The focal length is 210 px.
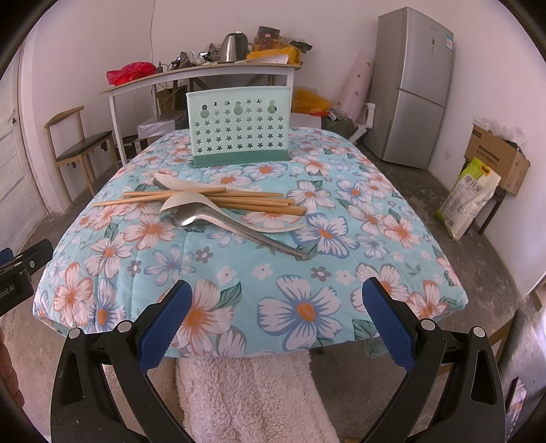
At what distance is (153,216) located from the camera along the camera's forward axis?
230mm

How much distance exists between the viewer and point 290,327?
0.482 ft

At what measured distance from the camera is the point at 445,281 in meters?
0.188

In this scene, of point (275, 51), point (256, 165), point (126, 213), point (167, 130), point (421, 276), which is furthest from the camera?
point (167, 130)

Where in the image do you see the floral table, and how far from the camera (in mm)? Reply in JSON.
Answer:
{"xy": [239, 273], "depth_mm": 182}

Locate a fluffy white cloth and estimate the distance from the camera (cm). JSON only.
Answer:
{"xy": [253, 399], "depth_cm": 12.7}

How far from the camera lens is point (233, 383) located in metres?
0.134

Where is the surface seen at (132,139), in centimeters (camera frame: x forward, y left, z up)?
(144.0, 132.1, 75.6)

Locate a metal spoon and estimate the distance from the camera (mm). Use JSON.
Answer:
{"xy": [235, 228], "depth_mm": 217}

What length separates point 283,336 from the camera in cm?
14.3

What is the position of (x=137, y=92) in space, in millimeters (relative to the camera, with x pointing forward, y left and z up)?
(1490, 1483, 1377)

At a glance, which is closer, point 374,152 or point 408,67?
point 408,67

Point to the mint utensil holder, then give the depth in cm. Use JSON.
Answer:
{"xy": [239, 131], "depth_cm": 33.6}

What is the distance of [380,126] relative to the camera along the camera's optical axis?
1.700 meters

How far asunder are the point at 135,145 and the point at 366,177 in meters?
1.856

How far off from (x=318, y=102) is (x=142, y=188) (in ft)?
6.540

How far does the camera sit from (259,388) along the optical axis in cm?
13.5

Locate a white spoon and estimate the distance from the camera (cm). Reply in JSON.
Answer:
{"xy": [205, 201], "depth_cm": 22.4}

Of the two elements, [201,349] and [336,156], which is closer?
[201,349]

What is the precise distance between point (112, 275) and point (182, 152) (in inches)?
12.82

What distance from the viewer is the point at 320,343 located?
0.142 metres

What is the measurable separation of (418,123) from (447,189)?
70.9 centimetres
